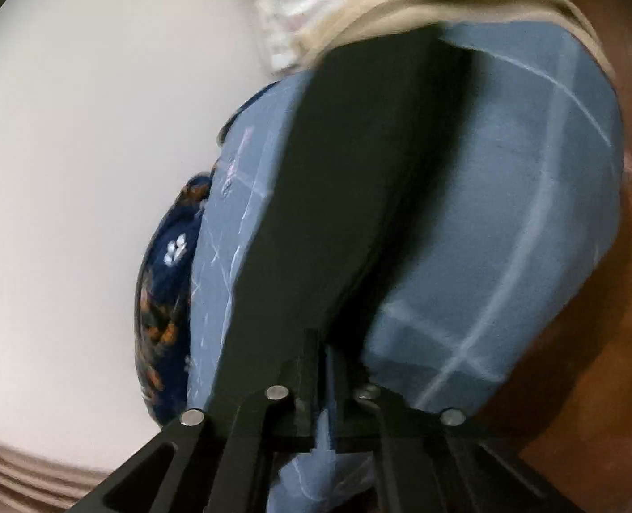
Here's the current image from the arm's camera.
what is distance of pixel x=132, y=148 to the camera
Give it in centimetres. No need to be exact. 54 centimetres
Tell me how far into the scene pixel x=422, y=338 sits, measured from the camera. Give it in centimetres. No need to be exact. 10 centimetres
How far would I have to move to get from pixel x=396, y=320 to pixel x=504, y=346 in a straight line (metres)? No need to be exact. 0.04 metres
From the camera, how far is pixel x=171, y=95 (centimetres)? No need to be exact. 54 centimetres
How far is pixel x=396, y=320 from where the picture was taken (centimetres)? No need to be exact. 10 centimetres
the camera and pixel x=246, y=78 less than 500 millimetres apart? no
